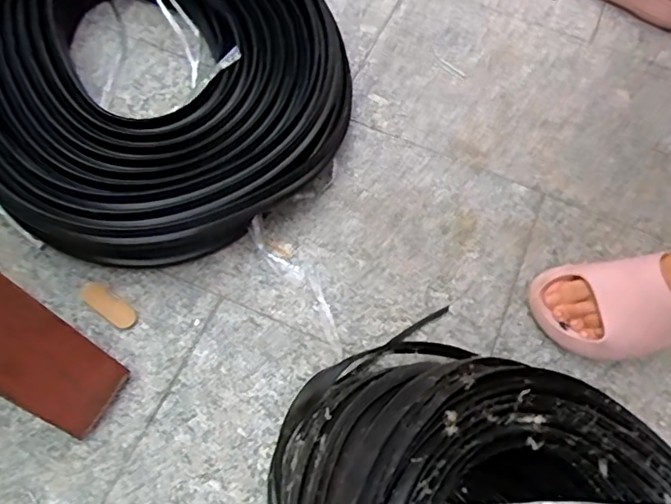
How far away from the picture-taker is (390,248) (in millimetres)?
688

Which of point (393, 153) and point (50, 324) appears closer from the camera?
point (50, 324)

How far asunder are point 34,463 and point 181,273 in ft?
0.784

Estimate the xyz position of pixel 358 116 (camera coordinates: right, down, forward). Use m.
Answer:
(0.032, -0.183, 0.776)

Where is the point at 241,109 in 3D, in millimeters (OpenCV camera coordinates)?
(-112, -170, 687)

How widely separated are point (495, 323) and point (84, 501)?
0.460 metres

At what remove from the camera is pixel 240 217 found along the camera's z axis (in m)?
0.632

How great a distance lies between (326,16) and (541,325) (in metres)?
0.477

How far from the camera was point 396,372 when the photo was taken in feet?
1.682

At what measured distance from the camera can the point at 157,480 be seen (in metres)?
0.562

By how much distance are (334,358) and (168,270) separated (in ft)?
0.709

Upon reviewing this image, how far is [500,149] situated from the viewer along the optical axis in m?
0.763

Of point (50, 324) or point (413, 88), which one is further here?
point (413, 88)

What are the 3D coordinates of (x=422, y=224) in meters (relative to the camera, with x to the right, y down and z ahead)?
(0.106, -0.034, 0.705)

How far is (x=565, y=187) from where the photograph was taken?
29.15 inches

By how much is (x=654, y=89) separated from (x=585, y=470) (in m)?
0.599

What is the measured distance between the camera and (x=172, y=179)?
0.635 m

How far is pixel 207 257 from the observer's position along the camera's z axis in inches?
26.29

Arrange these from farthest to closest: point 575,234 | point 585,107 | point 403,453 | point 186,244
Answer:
point 585,107
point 575,234
point 186,244
point 403,453

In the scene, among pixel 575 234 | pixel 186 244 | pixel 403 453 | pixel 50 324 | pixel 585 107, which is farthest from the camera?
pixel 585 107

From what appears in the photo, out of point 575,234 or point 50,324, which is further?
point 575,234

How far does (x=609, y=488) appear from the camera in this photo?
473 millimetres

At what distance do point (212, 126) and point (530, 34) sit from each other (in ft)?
1.691
